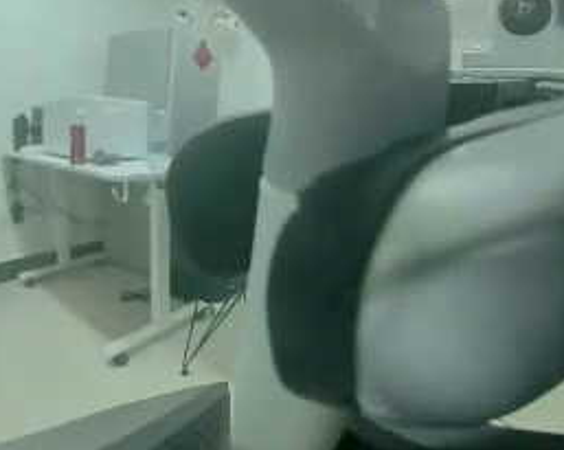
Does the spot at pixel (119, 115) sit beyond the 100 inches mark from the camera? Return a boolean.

False

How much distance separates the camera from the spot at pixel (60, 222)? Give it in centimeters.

175.2 centimeters

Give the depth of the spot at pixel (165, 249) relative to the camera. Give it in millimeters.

1296 millimeters

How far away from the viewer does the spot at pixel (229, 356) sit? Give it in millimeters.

1366 millimeters

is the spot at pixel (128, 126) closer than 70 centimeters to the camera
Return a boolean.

False

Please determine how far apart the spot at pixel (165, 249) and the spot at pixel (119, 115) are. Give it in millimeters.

590 millimeters

